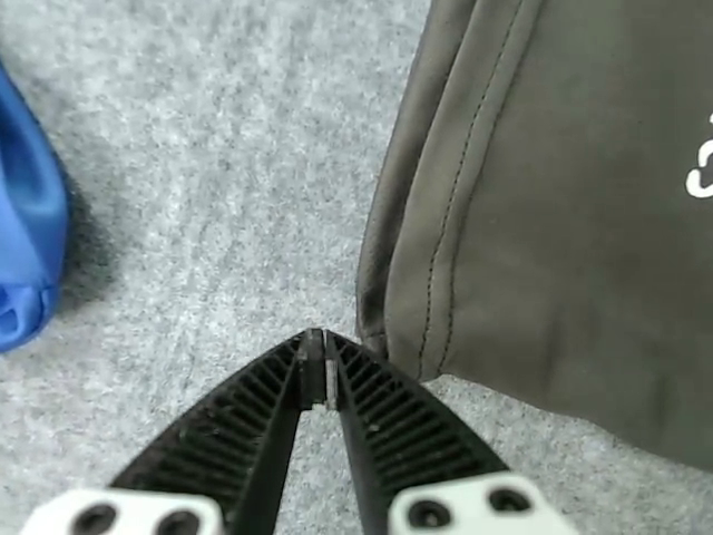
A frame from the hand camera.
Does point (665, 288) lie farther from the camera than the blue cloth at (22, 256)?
yep

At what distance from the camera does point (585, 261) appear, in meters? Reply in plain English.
From the lens, point (585, 261) is about 0.149 meters away.

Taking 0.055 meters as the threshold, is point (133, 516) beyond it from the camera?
yep

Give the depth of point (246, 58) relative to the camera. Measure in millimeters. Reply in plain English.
Point (246, 58) sits 135 millimeters from the camera.

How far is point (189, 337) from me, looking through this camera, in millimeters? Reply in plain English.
The range from the camera to point (189, 337) is 154 millimeters.

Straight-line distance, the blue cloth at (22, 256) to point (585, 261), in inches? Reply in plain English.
The direct distance between the blue cloth at (22, 256) and point (585, 261) works out to 6.0 inches.

